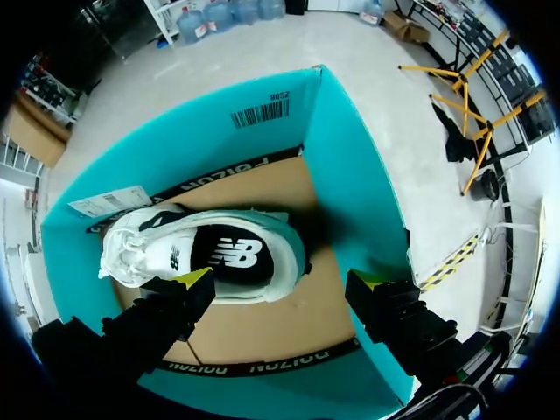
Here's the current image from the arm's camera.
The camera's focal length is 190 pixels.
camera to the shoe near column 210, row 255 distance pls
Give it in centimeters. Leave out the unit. 17.8
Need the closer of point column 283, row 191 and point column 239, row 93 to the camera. point column 239, row 93
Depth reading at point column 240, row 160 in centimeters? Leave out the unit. 19.3
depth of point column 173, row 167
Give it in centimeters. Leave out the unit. 15.2
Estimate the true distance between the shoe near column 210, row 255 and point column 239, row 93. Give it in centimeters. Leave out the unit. 15.3
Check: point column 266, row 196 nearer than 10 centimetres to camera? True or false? false
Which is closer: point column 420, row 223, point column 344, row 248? point column 344, row 248
